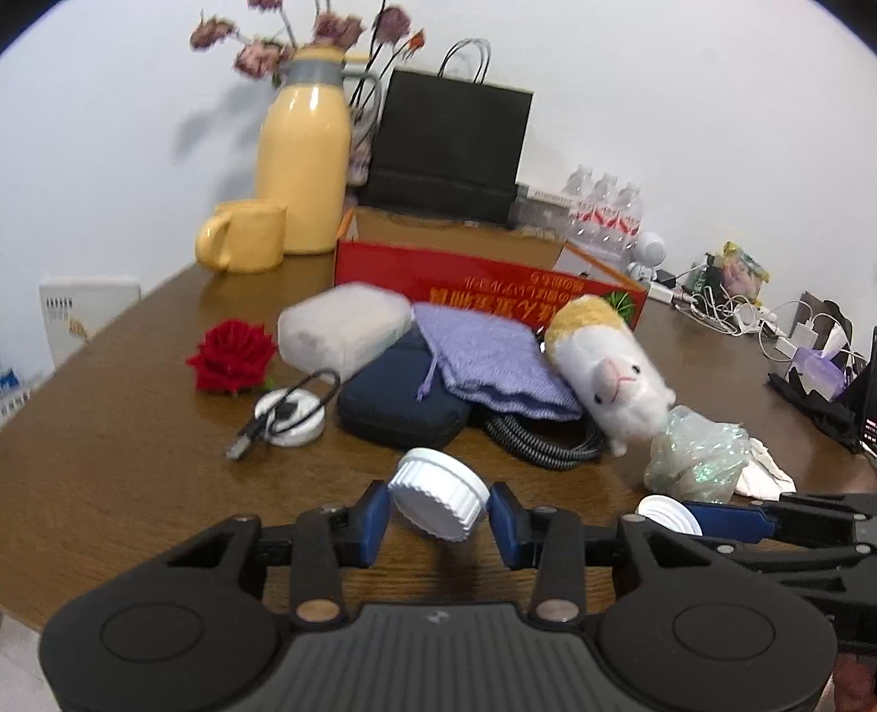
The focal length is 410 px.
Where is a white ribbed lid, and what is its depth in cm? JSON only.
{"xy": [439, 493], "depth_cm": 13.4}
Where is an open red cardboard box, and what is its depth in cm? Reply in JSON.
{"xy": [494, 280], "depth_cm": 36.2}
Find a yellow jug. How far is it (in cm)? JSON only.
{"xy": [305, 159], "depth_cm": 45.4}
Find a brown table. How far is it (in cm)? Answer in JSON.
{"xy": [137, 466], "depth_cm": 16.6}
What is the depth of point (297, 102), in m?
0.416
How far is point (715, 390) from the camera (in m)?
0.393
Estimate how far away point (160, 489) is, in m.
0.159
